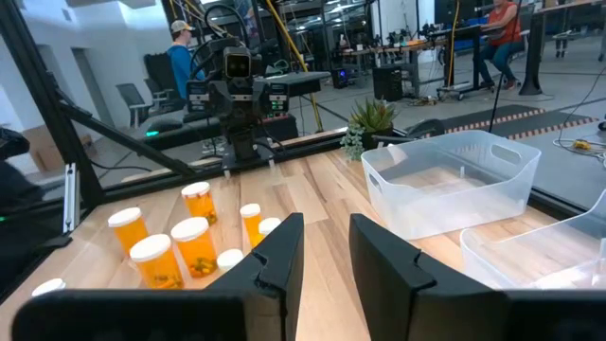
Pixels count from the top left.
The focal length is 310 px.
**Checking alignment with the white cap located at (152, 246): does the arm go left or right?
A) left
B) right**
A

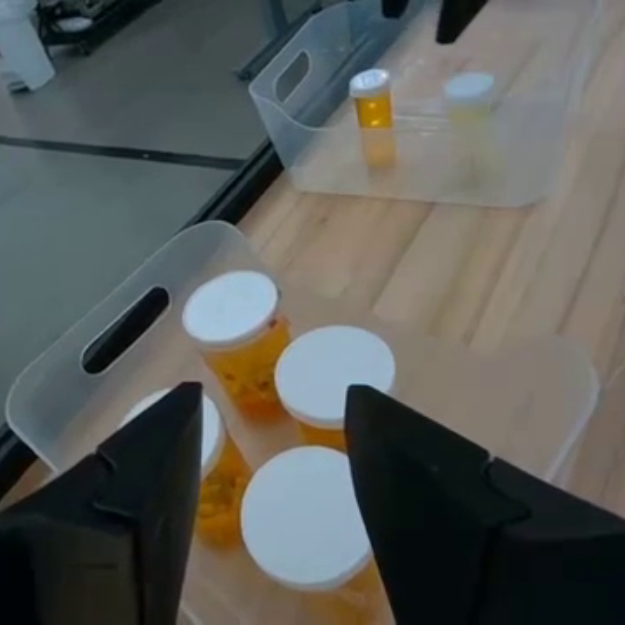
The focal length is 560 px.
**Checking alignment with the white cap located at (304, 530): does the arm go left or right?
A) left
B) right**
B

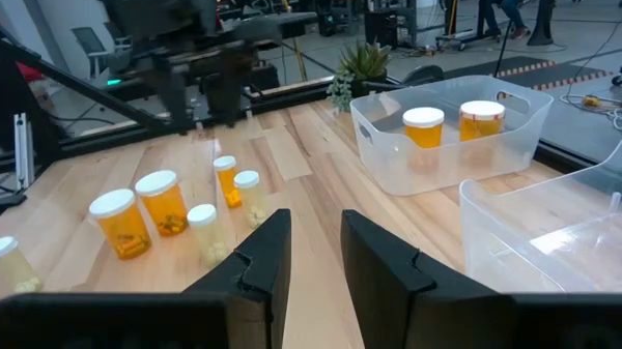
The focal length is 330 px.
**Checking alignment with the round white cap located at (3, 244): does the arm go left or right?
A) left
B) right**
A

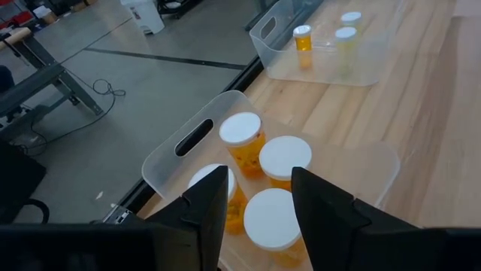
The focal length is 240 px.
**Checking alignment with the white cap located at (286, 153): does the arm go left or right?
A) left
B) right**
B

